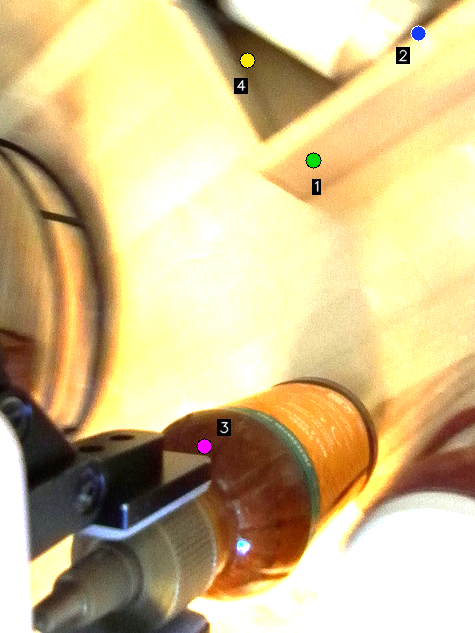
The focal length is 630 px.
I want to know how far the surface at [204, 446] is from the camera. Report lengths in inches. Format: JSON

{"value_in": 6.9}

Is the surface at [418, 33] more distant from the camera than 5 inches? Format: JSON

{"value": true}

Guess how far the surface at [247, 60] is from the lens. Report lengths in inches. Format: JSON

{"value_in": 12.1}

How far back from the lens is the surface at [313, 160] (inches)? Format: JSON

{"value_in": 10.4}

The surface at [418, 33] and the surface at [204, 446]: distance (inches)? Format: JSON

{"value_in": 7.0}

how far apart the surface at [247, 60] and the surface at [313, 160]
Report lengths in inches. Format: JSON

{"value_in": 3.1}

